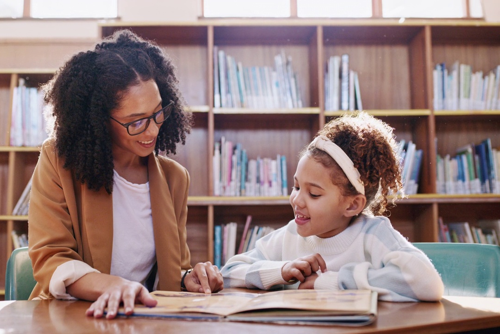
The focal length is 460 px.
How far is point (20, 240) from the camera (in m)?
2.881
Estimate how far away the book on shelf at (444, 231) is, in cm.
285.0
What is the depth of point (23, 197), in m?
2.914
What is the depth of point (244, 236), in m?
2.852
